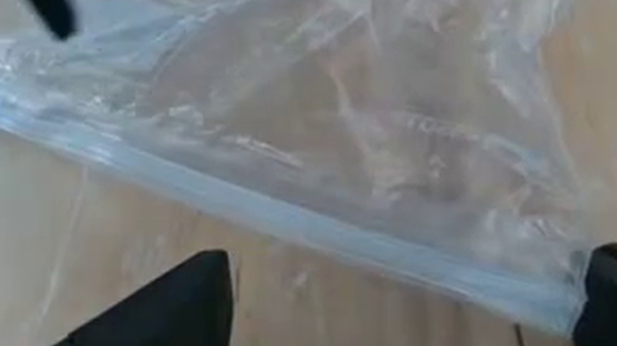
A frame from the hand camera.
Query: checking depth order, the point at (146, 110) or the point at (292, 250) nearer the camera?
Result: The point at (292, 250).
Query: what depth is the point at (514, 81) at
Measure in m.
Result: About 0.119 metres.
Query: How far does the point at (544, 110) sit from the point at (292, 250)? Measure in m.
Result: About 0.049 metres.
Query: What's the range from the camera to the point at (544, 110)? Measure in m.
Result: About 0.114 metres.
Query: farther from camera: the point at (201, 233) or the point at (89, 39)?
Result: The point at (89, 39).
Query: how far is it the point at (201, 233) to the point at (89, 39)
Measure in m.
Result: About 0.064 metres.
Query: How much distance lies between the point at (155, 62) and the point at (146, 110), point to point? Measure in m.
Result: About 0.013 metres.
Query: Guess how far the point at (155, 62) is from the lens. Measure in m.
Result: About 0.151 metres.
